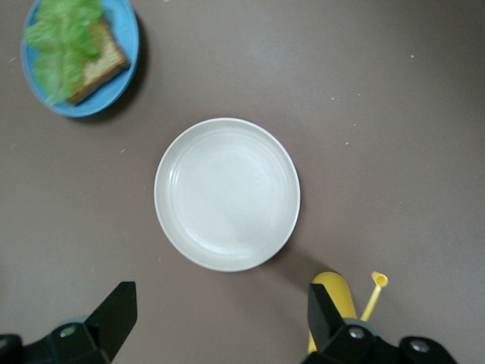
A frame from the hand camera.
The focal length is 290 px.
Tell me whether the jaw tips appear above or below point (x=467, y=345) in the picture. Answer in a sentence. The jaw tips appear above point (x=467, y=345) in the picture.
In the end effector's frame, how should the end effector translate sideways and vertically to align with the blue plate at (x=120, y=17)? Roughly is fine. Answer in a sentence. It's 16cm to the left and 27cm up in the gripper's frame.
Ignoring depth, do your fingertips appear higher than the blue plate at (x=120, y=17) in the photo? No.
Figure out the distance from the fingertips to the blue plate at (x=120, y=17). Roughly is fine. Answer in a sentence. The fingertips are 42cm from the blue plate.
